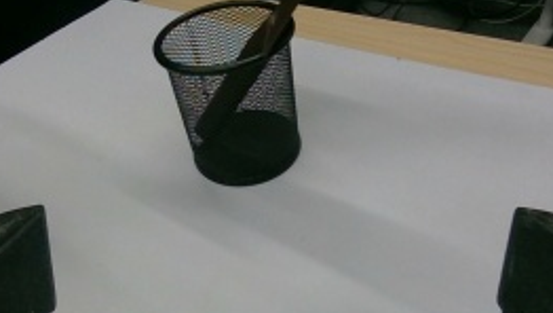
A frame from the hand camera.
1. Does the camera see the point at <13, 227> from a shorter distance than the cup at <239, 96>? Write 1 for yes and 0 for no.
1
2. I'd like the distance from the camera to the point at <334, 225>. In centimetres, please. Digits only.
29.4
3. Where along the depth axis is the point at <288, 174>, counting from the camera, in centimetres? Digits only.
33.2
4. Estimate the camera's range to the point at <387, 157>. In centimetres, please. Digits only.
33.4
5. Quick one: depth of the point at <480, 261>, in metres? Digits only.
0.264
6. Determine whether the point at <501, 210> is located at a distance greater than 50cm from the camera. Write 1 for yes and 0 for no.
0
